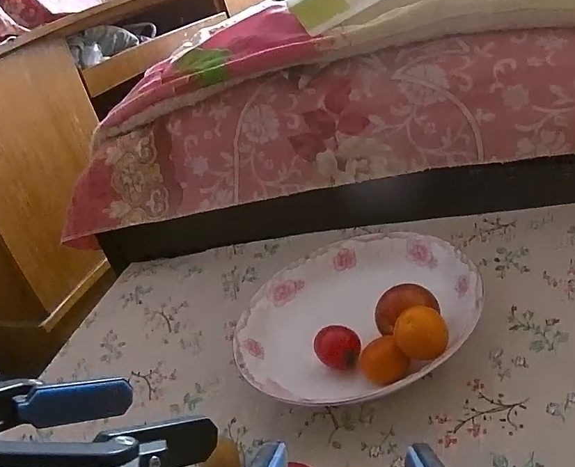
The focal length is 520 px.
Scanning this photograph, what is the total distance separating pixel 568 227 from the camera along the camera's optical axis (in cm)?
39.7

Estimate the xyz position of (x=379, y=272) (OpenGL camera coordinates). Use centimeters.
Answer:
(7.5, -3.1, -41.8)

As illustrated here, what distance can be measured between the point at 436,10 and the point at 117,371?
1.399ft

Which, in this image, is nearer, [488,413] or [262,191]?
[488,413]

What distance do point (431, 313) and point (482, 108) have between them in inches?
8.56

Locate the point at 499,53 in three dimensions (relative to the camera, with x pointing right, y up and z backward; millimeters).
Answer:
(176, 163, -405)

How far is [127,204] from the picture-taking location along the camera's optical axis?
1.942ft

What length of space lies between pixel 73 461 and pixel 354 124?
394 millimetres

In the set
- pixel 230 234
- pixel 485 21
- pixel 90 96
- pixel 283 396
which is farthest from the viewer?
pixel 90 96

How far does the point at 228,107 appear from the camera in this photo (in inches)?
20.65

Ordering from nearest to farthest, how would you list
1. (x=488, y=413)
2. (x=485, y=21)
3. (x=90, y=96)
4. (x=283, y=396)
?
(x=488, y=413) < (x=283, y=396) < (x=485, y=21) < (x=90, y=96)

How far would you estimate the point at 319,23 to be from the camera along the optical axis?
0.46 meters

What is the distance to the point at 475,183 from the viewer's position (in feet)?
1.45

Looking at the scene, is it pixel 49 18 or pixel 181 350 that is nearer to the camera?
pixel 181 350

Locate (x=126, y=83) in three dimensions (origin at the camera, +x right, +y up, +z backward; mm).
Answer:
(-386, 370, -1170)

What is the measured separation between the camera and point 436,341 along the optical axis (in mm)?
288

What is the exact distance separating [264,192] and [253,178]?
0.02 m

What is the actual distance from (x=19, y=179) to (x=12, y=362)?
470 millimetres

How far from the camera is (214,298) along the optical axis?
1.631ft

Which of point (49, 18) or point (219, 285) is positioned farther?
point (49, 18)

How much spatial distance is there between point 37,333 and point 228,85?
27.37 inches

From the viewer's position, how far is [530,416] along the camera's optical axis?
0.26 m

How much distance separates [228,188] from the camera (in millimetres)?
545
